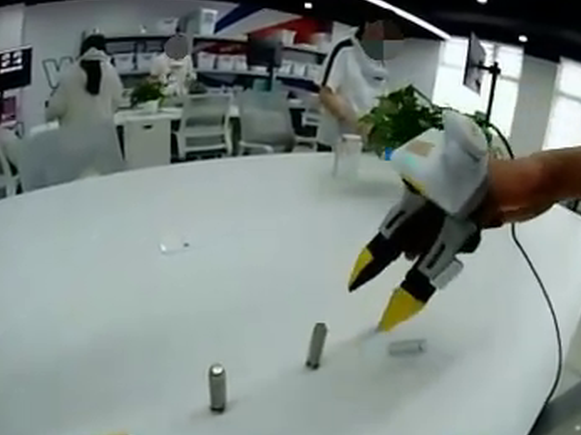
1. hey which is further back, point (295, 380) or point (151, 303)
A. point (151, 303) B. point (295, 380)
A
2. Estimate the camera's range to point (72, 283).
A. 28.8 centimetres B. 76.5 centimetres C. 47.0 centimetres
C
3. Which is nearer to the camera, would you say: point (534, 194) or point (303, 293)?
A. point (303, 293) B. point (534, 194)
B
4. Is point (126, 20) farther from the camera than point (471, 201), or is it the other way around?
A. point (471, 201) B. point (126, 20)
B
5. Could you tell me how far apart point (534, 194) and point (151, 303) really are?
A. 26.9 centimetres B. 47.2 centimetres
B
